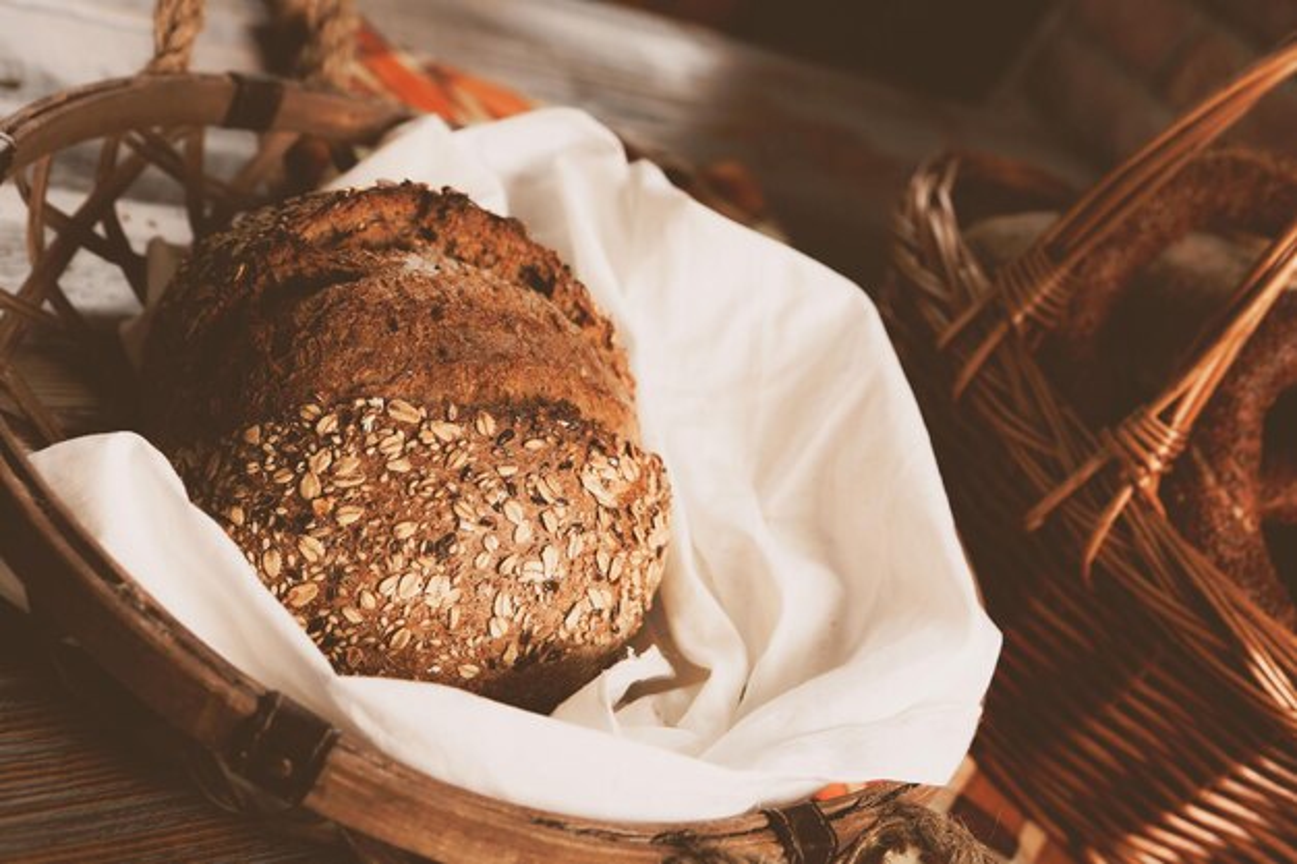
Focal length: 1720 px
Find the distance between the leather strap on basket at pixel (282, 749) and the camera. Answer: 46.0 centimeters
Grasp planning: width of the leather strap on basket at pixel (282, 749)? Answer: 2.6 centimeters
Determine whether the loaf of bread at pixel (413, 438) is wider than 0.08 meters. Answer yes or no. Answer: yes
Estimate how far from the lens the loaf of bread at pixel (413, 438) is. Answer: 56.8 centimeters
